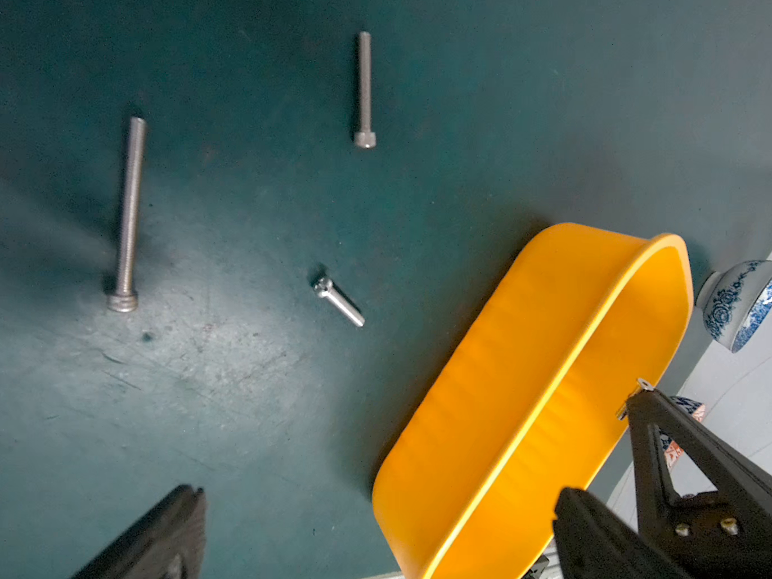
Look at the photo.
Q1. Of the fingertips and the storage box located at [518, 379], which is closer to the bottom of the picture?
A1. the fingertips

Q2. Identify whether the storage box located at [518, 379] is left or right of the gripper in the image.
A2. right

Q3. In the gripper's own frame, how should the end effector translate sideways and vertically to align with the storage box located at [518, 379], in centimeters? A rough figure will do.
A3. 7 to the right, then 3 down

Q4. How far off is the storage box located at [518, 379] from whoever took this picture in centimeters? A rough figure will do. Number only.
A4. 19

